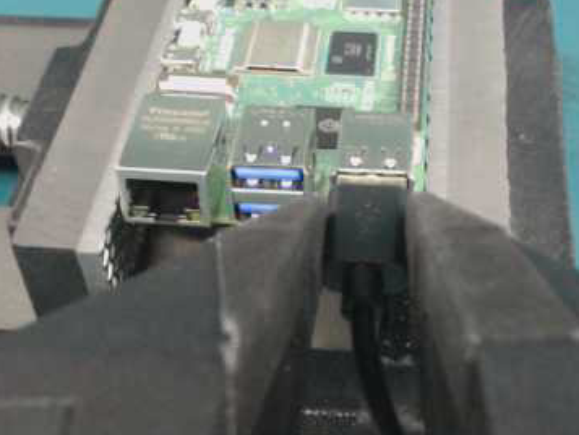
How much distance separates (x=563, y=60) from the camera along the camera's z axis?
32.5 centimetres

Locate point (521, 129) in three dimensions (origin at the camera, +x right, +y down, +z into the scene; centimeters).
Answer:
(5.0, -1.9, 22.5)

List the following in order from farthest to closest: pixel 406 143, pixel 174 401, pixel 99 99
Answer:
pixel 99 99
pixel 406 143
pixel 174 401

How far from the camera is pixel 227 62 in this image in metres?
0.232

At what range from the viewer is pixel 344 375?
20.8cm

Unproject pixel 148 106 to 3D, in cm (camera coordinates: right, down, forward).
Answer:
(-2.7, -2.1, 20.3)

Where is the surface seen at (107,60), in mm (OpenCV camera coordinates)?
(-40, -35, 238)

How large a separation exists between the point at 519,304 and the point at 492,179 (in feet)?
0.367

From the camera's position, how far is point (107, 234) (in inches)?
7.74

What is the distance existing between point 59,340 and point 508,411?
3.6 centimetres

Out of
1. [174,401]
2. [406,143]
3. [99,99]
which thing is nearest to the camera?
[174,401]

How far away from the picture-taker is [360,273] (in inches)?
6.42

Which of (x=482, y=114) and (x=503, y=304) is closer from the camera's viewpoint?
(x=503, y=304)

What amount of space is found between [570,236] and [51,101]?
0.117 metres

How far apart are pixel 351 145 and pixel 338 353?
0.142 ft

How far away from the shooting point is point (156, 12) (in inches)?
9.88

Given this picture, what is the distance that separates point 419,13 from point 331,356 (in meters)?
0.086

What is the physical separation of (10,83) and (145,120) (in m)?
0.091

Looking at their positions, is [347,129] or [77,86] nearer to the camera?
[347,129]

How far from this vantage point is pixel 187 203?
0.193 meters

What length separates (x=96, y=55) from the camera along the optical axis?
0.784 ft

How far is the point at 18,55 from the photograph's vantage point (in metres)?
0.287
